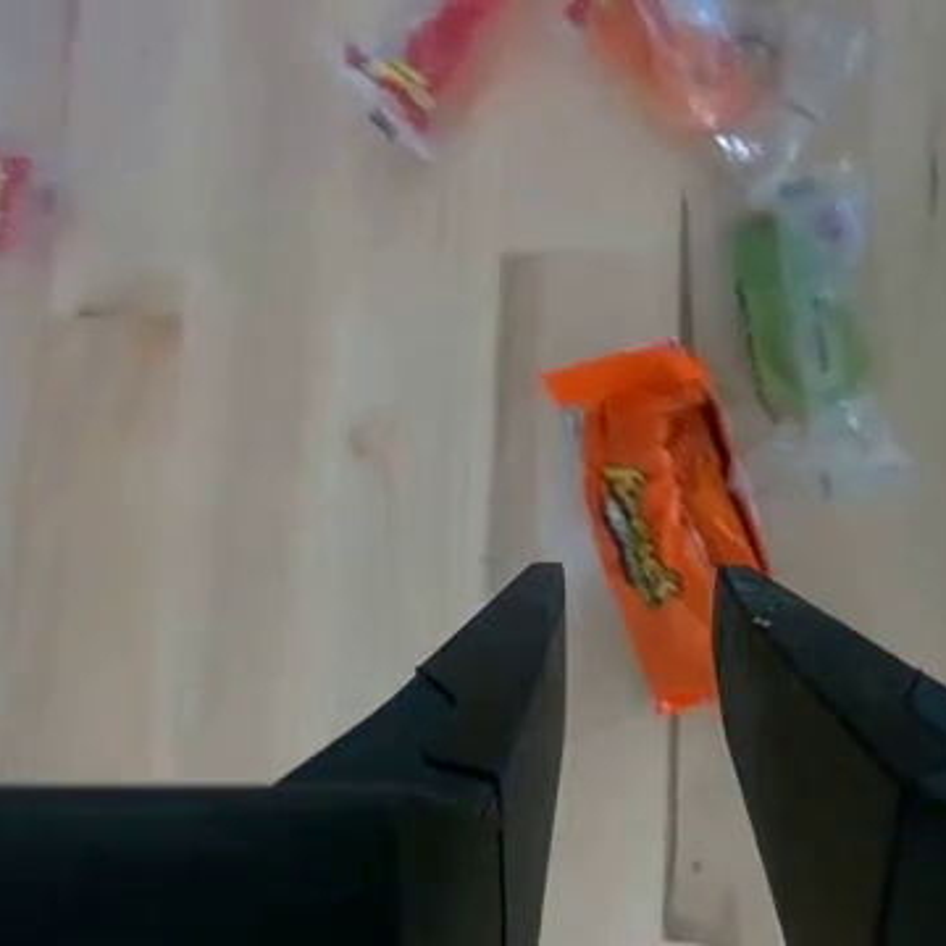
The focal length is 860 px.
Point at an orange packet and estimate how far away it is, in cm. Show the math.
Position in the image: (674, 516)
Opposite edges: (597, 548), (747, 498)
Span in the image = √((747 - 597)² + (548 - 498)²) = 158 px
Real span ≈ 3.4 cm
Depth = focal length · real span / span in the image = 860 · 3.4 / 158 = 18.5 cm
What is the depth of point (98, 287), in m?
0.231
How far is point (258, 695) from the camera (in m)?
0.209
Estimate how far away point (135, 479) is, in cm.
22.3
